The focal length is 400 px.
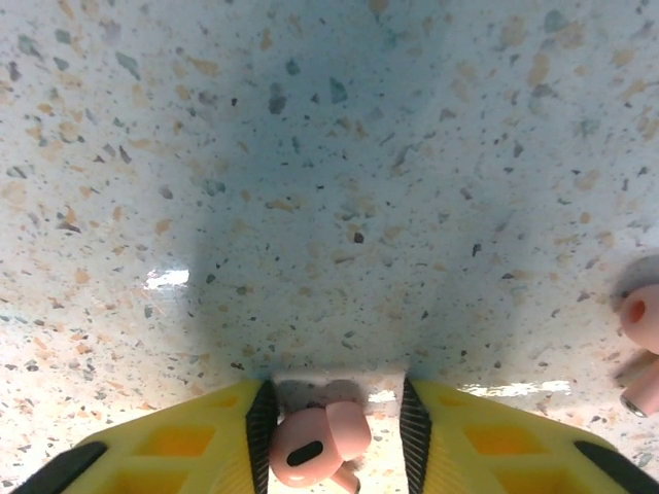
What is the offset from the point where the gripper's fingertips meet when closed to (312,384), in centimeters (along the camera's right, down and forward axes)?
(-0.6, -0.5, -0.3)

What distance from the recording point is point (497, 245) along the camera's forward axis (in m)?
0.074

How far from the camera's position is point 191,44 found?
0.061m

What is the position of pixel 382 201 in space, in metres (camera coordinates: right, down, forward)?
(0.009, -0.009, 0.071)

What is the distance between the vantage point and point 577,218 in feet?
0.234

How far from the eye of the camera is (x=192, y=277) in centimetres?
7.9

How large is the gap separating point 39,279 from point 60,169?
0.082 feet

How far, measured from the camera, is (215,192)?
71mm

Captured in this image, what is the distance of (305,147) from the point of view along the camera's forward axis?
6.7 cm

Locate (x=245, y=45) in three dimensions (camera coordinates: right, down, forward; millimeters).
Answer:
(-13, -31, 60)

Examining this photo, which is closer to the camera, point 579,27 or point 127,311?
point 579,27

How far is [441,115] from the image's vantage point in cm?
6.4

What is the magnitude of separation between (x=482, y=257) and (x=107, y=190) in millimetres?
69

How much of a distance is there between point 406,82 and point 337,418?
0.223 feet

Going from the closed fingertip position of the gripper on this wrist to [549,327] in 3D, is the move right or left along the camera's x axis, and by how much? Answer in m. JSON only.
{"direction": "right", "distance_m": 0.043}

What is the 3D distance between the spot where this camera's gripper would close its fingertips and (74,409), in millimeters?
63

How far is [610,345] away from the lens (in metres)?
0.083

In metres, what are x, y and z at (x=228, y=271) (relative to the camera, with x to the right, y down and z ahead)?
(-0.020, 0.004, 0.078)

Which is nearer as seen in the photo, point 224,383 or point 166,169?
point 166,169

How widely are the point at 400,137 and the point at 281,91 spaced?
0.020 metres

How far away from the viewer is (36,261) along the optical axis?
78 mm

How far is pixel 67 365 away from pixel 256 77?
0.076 m

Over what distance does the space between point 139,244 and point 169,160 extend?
0.018m
